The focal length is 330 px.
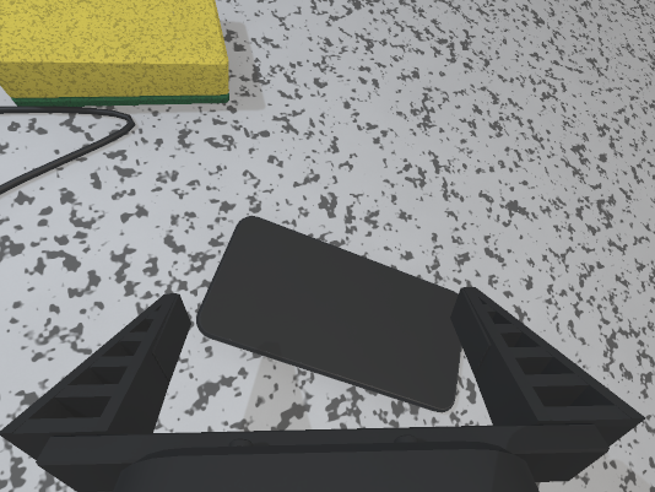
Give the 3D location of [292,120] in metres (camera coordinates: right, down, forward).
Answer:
(-0.024, -0.082, 0.219)

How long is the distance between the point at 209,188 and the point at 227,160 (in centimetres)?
2.2

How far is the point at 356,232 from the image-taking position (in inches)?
7.97

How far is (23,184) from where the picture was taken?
0.16m

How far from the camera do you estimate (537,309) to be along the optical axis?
0.22 meters

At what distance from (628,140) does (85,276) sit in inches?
17.25

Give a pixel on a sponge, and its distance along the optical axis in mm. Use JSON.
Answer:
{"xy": [101, 33], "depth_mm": 167}

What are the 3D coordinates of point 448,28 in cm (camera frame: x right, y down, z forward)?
(10.6, -19.2, 29.9)

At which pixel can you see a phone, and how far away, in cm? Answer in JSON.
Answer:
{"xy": [334, 314], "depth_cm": 17.2}

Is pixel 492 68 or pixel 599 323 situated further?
pixel 492 68

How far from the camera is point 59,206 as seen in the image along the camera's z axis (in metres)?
0.16

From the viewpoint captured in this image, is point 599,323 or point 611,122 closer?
point 599,323

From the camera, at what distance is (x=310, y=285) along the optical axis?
0.572 feet

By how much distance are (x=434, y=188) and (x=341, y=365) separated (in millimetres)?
138

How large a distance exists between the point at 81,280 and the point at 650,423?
341 millimetres

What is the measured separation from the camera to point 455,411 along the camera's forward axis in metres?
0.18

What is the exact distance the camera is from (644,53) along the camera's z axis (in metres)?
0.38

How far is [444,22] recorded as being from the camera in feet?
0.99
